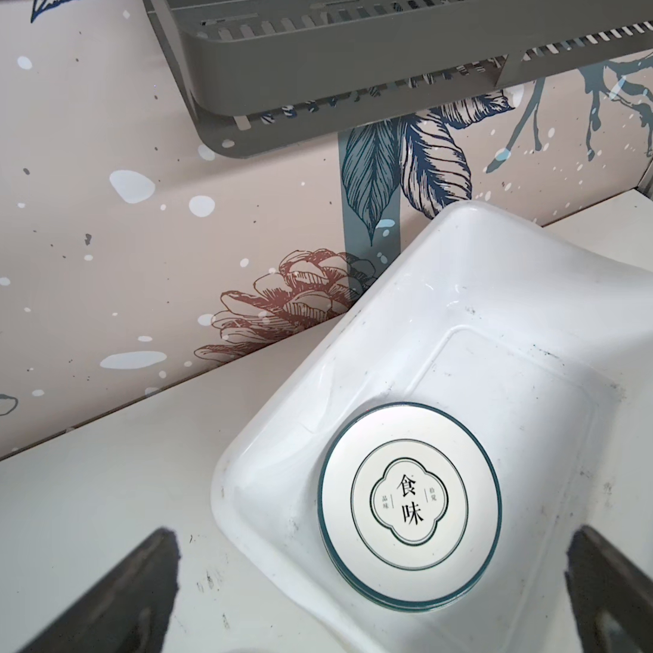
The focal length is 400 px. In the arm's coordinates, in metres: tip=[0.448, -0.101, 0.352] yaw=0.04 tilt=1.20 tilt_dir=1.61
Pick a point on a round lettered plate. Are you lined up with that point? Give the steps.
Round lettered plate: pixel (407, 483)
Where the gripper would land if lowered straight down: (368, 641)
Offset right in the picture ≈ 0.041 m
Offset up in the picture ≈ 0.132 m
Picture right, in the arm's axes = (cos(yaw), sin(yaw)) = (cos(0.04), sin(0.04)) = (0.999, 0.040)
Picture up, in the arm's axes = (-sin(yaw), cos(yaw)) = (-0.040, 0.999)
Move = offset right · picture right + offset up · picture up = 0.041 · (0.999, 0.040) + 0.132 · (-0.040, 0.999) = (0.036, 0.134) m
Goal = tip + move = (0.448, -0.101) + (0.036, 0.134) = (0.484, 0.033) m
Distance to move = √(0.036² + 0.134²) = 0.139 m
Lined up (within 0.02 m)? 0.139 ≥ 0.02, so no
